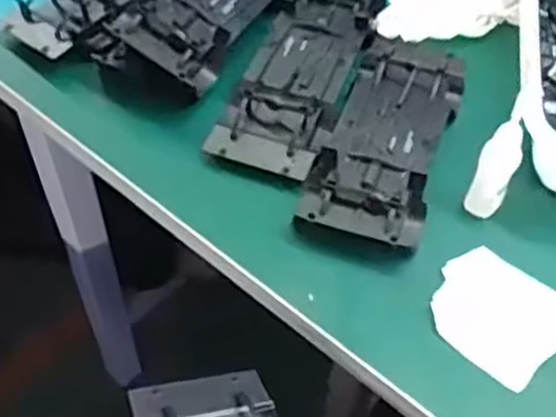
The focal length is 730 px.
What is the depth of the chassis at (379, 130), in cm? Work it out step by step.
Opposite edges: (416, 43), (358, 236)
Actual size ≈ 13.6 cm
Size in pixels = √((416 - 358)² + (236 - 43)²) = 202 px
Depth = focal length × actual size / size in pixels = 730 × 13.6 / 202 = 49.1 cm
